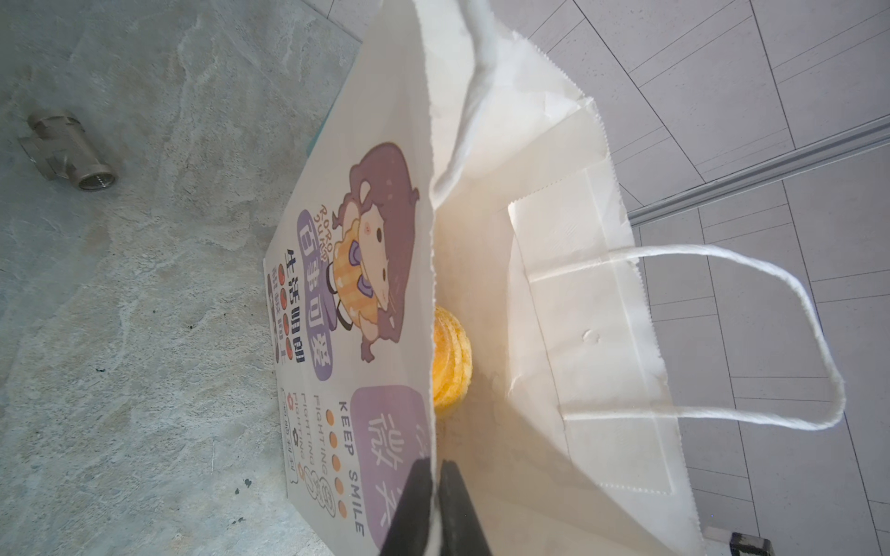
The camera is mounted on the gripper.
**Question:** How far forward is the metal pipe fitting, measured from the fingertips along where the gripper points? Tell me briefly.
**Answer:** 177 mm in the pointing direction.

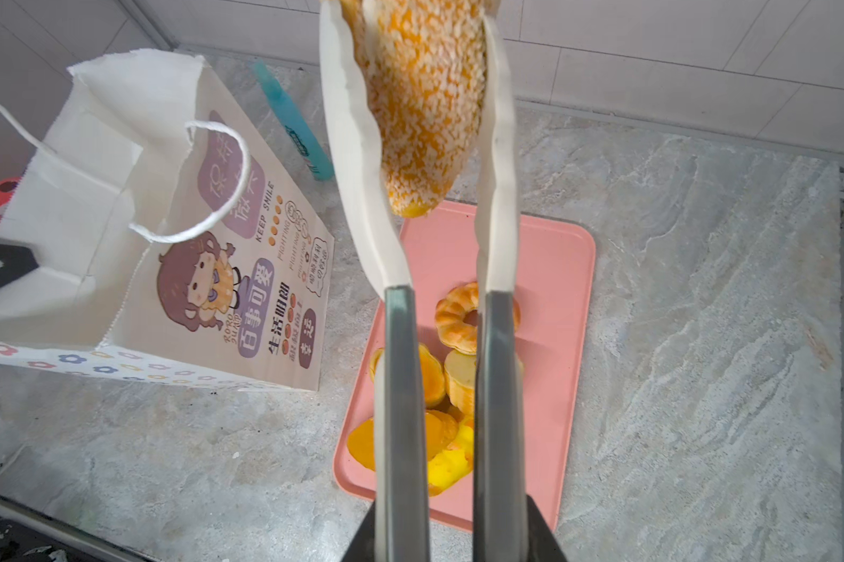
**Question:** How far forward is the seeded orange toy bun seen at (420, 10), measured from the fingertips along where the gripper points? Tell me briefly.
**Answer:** 64 mm in the pointing direction.

